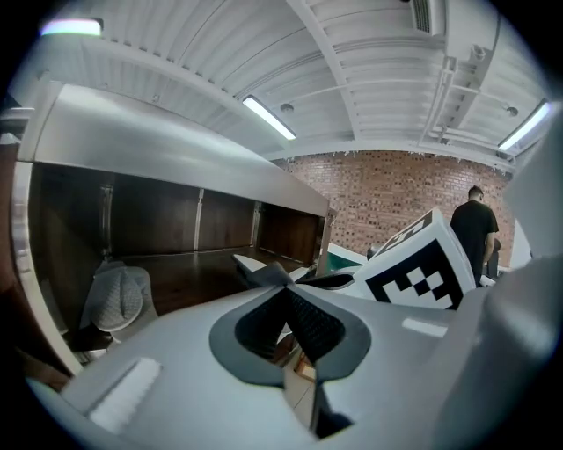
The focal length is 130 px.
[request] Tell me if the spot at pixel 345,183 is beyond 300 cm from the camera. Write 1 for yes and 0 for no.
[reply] 0
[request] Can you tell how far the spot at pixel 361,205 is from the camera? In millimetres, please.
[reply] 2139 mm
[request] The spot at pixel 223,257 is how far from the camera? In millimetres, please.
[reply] 531 mm
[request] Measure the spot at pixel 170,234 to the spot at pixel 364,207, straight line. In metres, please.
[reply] 2.550 m
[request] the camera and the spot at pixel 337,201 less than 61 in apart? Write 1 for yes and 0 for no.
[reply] 0
